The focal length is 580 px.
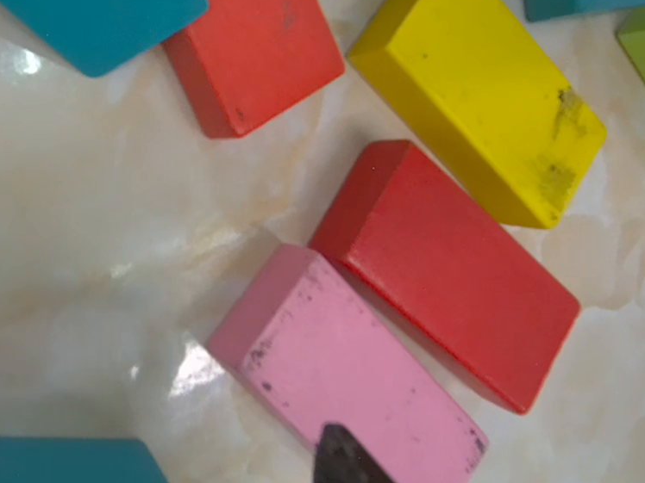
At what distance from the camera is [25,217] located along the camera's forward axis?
10.5 cm

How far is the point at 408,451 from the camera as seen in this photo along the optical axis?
0.466ft

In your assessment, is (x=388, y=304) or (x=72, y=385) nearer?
(x=72, y=385)

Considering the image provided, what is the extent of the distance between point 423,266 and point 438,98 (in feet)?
0.111

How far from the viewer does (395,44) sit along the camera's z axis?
12.9 cm

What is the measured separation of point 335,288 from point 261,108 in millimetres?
38

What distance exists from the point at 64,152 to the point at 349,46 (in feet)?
0.235

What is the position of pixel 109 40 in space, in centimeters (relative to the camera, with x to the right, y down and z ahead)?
(-3.7, -3.4, 9.7)

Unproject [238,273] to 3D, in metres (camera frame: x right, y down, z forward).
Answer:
(-0.019, 0.007, 0.132)

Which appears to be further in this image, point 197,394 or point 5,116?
point 197,394

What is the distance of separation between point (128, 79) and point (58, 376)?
59 millimetres

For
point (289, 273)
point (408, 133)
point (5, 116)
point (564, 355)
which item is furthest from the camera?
point (564, 355)

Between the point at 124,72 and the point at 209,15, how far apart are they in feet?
0.071

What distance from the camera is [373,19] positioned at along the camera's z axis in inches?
5.64

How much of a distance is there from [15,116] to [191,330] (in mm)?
57

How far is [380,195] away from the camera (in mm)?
131

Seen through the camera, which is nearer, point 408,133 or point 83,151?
point 83,151

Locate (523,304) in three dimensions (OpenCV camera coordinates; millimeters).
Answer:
(42, 12, 157)

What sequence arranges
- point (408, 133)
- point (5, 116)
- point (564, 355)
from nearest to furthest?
point (5, 116)
point (408, 133)
point (564, 355)

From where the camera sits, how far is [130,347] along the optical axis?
12.1 centimetres

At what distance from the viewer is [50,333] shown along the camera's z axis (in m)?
0.111

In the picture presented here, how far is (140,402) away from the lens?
123 millimetres

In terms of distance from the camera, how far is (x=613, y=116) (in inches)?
7.59
